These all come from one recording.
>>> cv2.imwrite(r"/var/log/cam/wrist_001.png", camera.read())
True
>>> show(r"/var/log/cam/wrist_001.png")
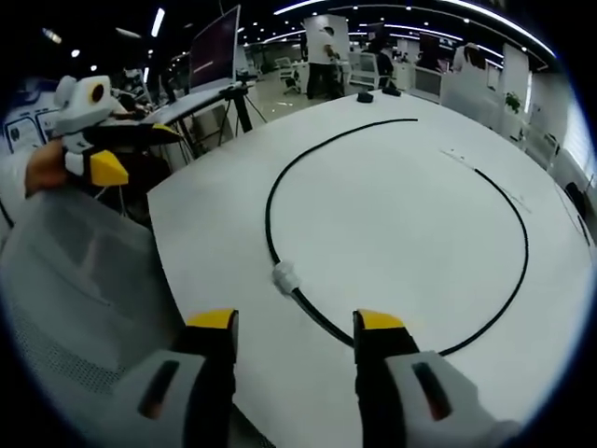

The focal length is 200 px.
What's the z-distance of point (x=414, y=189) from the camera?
I'd estimate 276 millimeters.
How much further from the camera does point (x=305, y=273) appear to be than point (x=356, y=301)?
That's about 29 millimeters.
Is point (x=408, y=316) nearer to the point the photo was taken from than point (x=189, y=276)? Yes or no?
yes
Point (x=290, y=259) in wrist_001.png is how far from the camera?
Point (x=290, y=259) in wrist_001.png sits about 224 millimeters away.
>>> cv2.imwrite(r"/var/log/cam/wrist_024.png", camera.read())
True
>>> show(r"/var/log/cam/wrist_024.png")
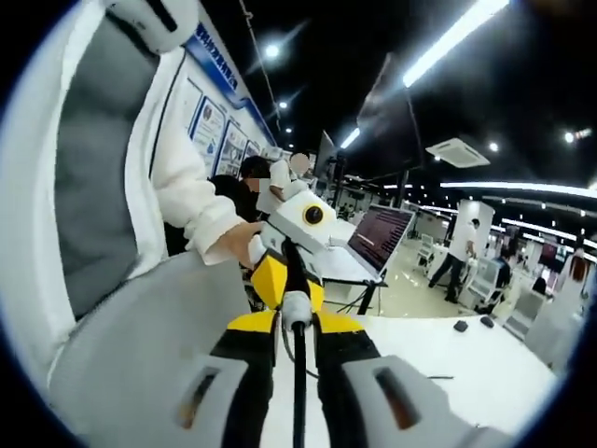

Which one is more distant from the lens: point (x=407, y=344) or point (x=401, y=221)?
Point (x=401, y=221) is further.
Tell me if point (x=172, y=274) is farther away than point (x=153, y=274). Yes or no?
yes
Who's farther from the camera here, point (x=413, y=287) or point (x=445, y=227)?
Point (x=445, y=227) sits farther back.
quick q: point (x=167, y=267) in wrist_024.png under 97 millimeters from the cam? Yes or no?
no
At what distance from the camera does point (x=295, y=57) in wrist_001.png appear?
Approximately 4111 millimeters.
